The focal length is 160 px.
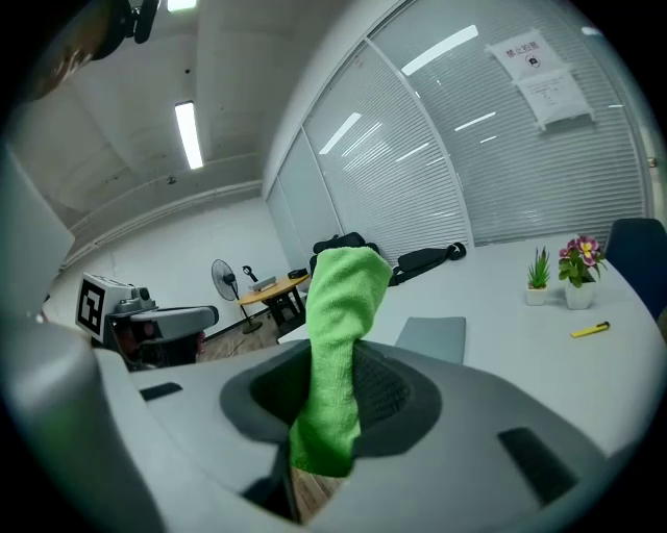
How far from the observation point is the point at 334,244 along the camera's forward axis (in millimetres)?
1334

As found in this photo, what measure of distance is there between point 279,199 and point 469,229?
8.748 ft

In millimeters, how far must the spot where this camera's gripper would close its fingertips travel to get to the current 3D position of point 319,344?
10

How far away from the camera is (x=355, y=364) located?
0.308 ft

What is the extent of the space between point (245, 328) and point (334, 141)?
10.418ft

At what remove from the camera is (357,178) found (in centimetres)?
117.4

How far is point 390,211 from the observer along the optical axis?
1.074 meters

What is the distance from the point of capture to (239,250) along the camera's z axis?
3.000m

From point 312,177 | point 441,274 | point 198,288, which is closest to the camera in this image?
point 441,274

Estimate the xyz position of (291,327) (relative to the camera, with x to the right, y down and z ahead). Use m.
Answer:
(-0.355, 0.539, 1.253)

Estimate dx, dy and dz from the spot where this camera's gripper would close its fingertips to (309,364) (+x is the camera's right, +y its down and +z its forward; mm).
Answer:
(-10, 16, -10)

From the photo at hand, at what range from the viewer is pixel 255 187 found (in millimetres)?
3000

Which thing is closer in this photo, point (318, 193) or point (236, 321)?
point (318, 193)

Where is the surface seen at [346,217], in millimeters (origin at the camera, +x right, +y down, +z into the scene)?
(127, -448, 1456)

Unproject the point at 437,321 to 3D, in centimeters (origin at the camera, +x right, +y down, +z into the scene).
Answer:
(25.7, 14.2, 33.4)

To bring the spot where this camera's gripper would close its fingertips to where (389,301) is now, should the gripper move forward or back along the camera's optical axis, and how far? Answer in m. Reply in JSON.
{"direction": "forward", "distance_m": 0.455}

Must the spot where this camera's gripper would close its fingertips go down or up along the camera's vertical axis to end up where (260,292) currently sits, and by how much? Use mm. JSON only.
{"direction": "down", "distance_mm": 280}

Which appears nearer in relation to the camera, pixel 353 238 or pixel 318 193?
pixel 353 238

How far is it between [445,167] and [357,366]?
102.5cm

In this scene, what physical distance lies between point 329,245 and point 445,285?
0.960 m

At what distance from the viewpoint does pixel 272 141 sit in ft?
6.479

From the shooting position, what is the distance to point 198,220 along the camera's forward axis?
2.596 meters

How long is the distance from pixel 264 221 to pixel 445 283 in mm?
3533

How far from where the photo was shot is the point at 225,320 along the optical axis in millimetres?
2752

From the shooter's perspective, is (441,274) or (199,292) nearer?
(441,274)

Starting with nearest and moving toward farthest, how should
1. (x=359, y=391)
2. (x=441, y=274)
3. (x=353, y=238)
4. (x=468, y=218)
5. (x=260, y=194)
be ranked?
(x=359, y=391) < (x=441, y=274) < (x=468, y=218) < (x=353, y=238) < (x=260, y=194)

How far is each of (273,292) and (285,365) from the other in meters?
1.617
